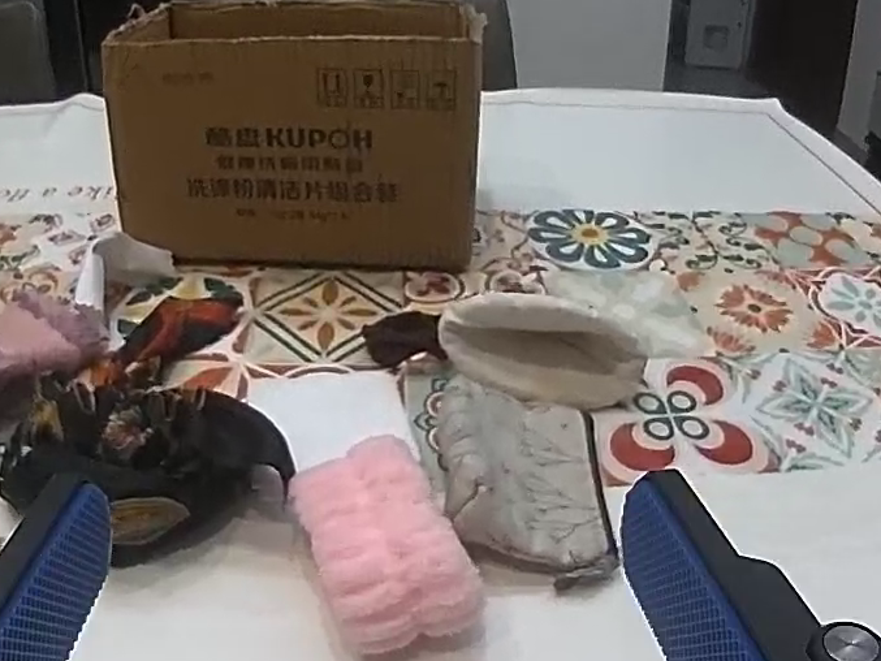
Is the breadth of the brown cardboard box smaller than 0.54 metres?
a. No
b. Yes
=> b.
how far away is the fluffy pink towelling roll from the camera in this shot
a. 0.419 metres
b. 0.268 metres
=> b.
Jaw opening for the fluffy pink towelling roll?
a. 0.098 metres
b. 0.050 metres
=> b.
